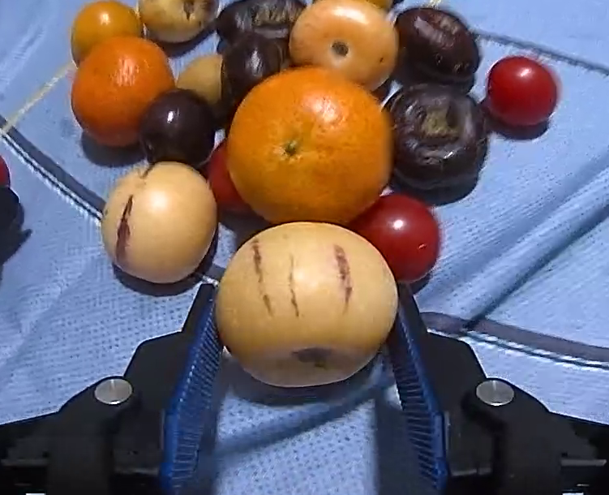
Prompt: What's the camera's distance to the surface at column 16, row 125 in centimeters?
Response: About 22 cm.

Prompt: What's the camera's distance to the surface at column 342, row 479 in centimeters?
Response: About 13 cm.

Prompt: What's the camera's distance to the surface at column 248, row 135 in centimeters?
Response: About 13 cm.

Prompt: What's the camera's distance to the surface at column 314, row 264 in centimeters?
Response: About 10 cm.

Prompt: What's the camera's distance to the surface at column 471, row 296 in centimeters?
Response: About 14 cm.

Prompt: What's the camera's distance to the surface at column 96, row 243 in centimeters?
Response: About 18 cm.

